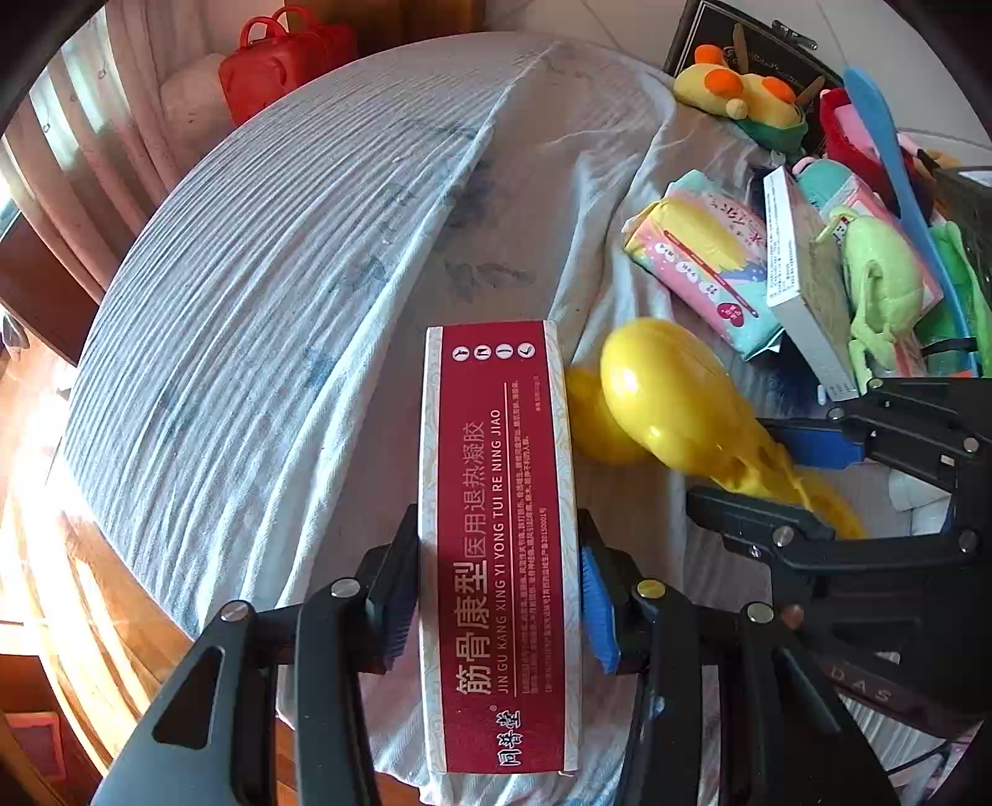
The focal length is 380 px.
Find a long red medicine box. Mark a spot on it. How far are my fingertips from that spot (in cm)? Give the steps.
Where the fingertips would meet: at (493, 518), depth ≈ 13.1 cm
Long red medicine box: at (501, 633), depth ≈ 8.6 cm
Forward = object depth − fingertip depth = 8.6 − 13.1 = -4.5 cm
Right of the fingertips ≈ 0.2 cm
Down from the fingertips ≈ 2.0 cm
Straight-line distance = √(forward² + right² + down²) = √((-4.5)² + 0.2² + 2.0²) = 4.9 cm
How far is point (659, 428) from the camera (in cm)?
10.6
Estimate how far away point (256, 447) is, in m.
0.13
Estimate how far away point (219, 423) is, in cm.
13.1
